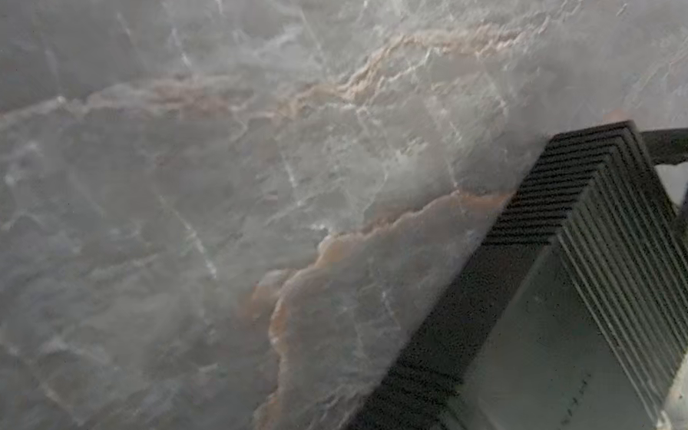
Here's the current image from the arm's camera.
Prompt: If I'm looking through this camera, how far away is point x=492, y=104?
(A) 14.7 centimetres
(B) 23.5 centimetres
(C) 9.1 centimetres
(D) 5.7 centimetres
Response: (A)

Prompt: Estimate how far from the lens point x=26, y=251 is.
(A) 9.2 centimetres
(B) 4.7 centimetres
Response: (A)

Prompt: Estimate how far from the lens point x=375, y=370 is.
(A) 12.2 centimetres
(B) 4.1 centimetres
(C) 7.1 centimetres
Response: (A)

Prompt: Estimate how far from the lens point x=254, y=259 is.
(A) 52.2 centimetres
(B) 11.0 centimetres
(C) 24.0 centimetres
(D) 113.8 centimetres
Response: (B)

